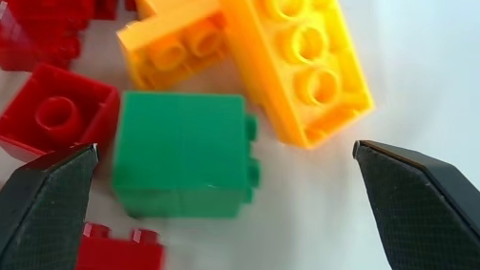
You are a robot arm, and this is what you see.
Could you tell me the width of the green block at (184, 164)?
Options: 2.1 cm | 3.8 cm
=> 3.8 cm
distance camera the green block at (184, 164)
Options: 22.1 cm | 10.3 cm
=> 10.3 cm
